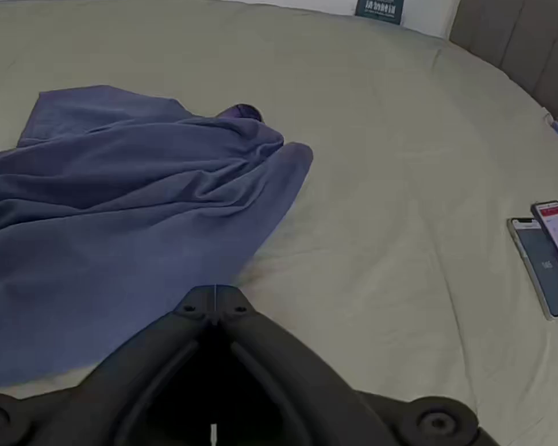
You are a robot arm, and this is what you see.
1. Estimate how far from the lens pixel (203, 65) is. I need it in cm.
47.6 centimeters
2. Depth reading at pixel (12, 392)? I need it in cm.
14.6 centimeters
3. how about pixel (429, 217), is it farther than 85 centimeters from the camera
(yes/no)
no
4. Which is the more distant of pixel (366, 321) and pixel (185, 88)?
pixel (185, 88)
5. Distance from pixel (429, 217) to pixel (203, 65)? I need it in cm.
40.6 centimeters
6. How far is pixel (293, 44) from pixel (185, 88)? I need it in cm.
31.8 centimeters
